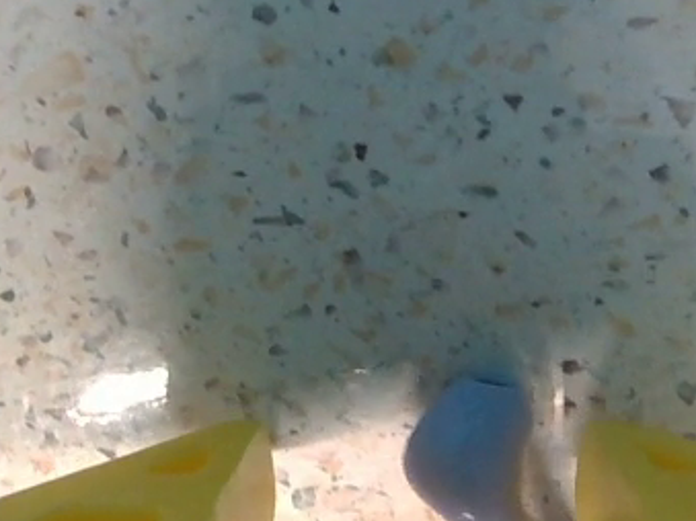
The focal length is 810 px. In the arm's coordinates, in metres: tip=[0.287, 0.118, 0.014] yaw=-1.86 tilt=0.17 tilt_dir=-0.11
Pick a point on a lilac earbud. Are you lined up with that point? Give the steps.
Lilac earbud: pixel (487, 478)
Going straight down, the gripper lands at: (423, 460)
Error right in the picture ≈ 0.008 m
Error up in the picture ≈ 0.002 m
Picture right, in the arm's axes = (cos(yaw), sin(yaw)) = (cos(-1.86), sin(-1.86)) = (-0.285, -0.958)
Picture up, in the arm's axes = (-sin(yaw), cos(yaw)) = (0.958, -0.285)
Move = error right · picture right + error up · picture up = 0.008 · (-0.285, -0.958) + 0.002 · (0.958, -0.285) = (0.000, -0.008) m
New position = tip + move = (0.287, 0.118) + (0.000, -0.008) = (0.287, 0.110) m
Distance to move = √(0.000² + (-0.008)²) = 0.008 m
Lined up (within 0.02 m)? 0.008 < 0.02, so yes
